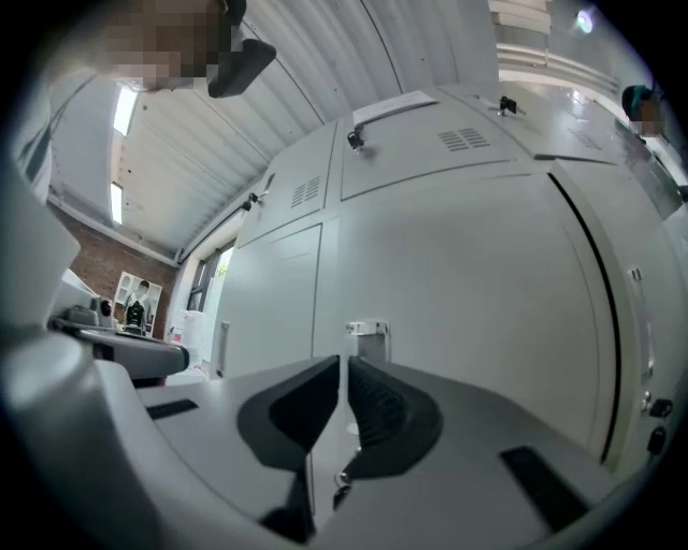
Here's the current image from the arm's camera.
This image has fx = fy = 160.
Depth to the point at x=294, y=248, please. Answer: about 24.6 cm
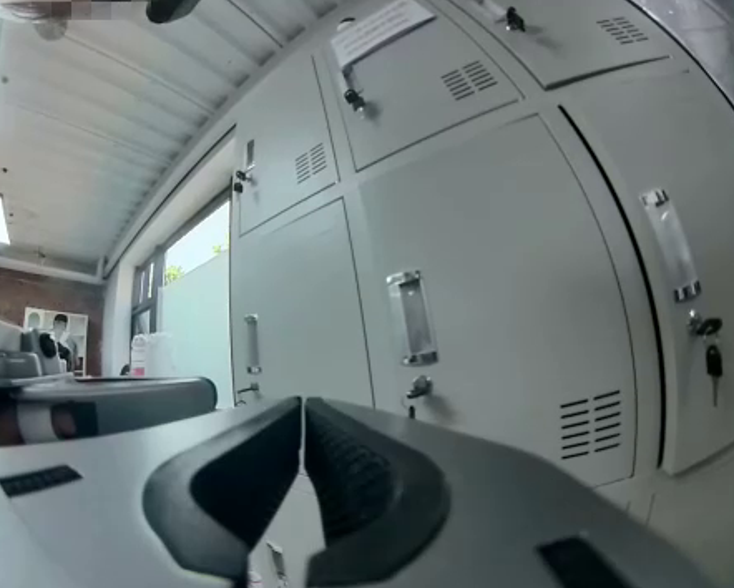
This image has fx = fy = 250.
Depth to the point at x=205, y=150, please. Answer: about 147.2 cm
